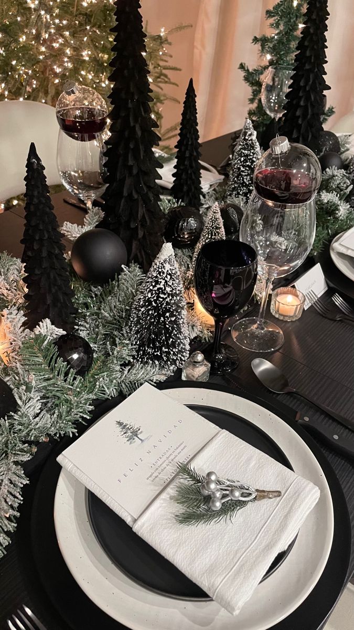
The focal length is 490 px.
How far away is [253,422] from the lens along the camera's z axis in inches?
22.0

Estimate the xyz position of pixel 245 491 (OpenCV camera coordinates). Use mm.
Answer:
(64, 164, 457)

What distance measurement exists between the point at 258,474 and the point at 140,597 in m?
0.15

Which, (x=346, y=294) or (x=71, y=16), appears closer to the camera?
(x=346, y=294)

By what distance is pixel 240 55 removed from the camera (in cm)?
261

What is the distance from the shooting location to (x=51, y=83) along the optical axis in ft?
7.13

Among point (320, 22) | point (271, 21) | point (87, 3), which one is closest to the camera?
point (320, 22)

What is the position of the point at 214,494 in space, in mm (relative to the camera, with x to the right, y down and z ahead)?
(35, 164, 449)

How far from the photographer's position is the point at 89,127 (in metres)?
0.82

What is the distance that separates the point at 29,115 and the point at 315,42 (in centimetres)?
89

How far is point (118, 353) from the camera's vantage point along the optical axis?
0.65m

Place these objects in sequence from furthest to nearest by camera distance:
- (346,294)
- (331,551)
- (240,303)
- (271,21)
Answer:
1. (271,21)
2. (346,294)
3. (240,303)
4. (331,551)

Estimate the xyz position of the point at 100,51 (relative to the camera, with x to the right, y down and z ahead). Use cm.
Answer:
(-34, -117, 217)

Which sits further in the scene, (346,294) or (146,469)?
(346,294)

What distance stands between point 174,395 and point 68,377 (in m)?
0.13

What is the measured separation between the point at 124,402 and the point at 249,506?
0.59 ft

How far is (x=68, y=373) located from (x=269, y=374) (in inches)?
10.6

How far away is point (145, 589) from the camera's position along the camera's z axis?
0.41 meters

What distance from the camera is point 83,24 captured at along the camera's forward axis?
2111 millimetres

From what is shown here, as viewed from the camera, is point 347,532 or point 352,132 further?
point 352,132

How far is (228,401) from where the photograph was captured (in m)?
0.59

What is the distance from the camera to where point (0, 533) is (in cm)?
46

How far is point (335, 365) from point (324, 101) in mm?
770
